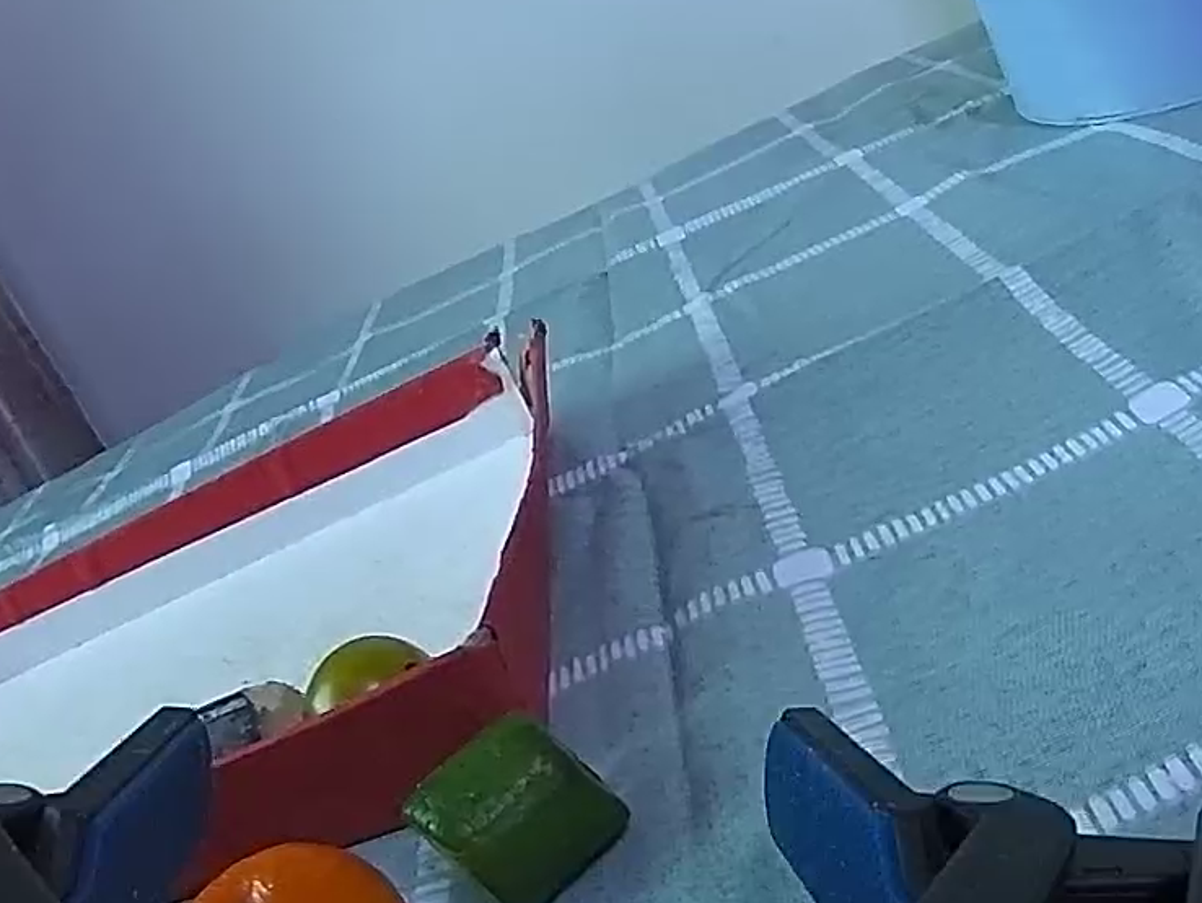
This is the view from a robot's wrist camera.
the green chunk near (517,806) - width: 3.1 cm
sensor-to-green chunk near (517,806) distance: 20.2 cm
